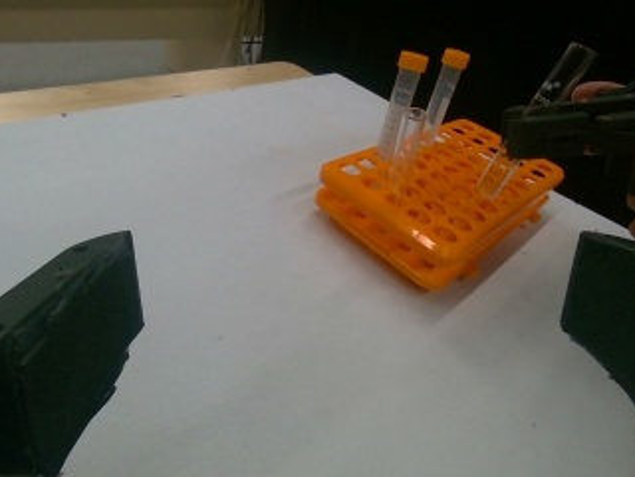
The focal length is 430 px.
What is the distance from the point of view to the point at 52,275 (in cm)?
7.0

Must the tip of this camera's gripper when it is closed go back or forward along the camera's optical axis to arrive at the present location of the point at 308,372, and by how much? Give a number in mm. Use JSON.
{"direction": "forward", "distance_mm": 135}

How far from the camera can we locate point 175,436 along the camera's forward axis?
0.20 m

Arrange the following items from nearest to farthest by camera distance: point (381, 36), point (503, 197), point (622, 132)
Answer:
1. point (622, 132)
2. point (503, 197)
3. point (381, 36)

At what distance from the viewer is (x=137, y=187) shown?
0.34 m

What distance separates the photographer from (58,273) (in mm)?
71

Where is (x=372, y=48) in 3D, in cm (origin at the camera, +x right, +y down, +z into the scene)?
(16.6, -58.0, 131.9)

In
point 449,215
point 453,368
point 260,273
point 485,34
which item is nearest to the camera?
point 453,368

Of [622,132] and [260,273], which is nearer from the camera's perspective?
[622,132]

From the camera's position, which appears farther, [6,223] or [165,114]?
[165,114]

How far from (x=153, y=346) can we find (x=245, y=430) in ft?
0.23

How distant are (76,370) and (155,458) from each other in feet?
0.50

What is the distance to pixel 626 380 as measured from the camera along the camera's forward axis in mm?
81

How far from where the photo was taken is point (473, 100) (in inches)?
43.81

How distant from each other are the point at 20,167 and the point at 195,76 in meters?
0.31

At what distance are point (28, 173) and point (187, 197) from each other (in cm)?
11.9

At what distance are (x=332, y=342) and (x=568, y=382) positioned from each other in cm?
16.0

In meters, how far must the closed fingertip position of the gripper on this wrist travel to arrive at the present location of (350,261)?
0.22

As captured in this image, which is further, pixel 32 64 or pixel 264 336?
pixel 32 64

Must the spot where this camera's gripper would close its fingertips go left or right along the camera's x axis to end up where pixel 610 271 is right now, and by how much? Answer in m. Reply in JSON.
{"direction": "right", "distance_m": 0.050}

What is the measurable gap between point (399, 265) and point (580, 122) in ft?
0.46

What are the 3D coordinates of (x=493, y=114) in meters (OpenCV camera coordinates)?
(0.438, -0.310, 1.086)

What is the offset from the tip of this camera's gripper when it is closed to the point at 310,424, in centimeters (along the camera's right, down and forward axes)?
(-1.0, 9.5, 11.2)

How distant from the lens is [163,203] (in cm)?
33.0

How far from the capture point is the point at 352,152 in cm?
46.4

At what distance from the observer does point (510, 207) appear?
13.67 inches

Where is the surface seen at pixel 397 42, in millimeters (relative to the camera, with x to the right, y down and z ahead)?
(230, -563, 1244)
